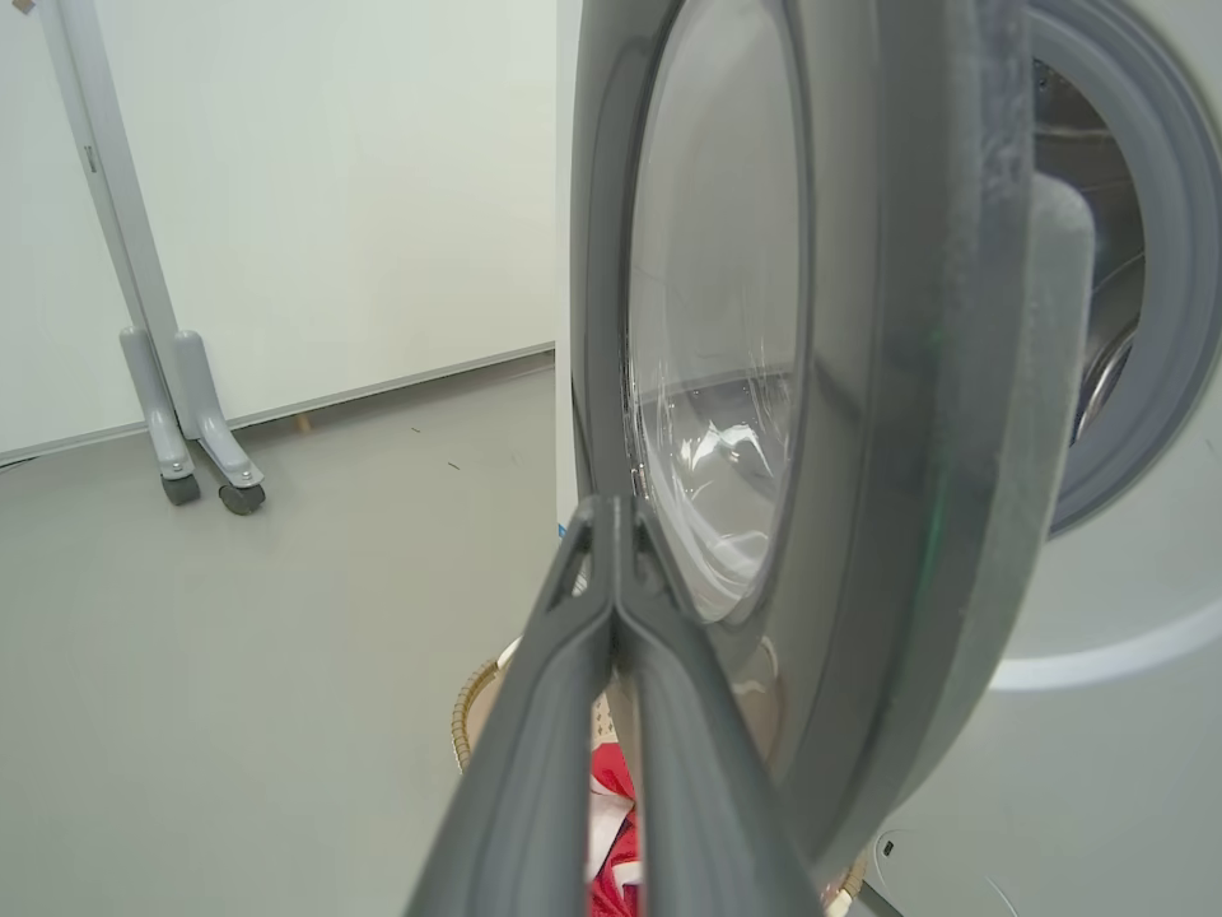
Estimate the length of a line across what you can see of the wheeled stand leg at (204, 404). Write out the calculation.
Actual size ~ 29.6 cm
Edges: (175, 339), (252, 511)
Size in pixels = sqrt((252 - 175)**2 + (511 - 339)**2) = 188 px
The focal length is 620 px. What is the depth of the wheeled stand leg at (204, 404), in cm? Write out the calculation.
Distance from the camera = focal length * actual size / size in pixels = 620 * 29.6 / 188 = 97.6 cm
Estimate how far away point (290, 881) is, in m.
0.55
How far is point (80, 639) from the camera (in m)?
0.81
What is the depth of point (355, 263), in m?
1.02
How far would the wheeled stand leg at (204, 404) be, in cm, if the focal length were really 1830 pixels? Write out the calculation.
Distance from the camera = focal length * actual size / size in pixels = 1830 * 29.6 / 188 = 288.1 cm
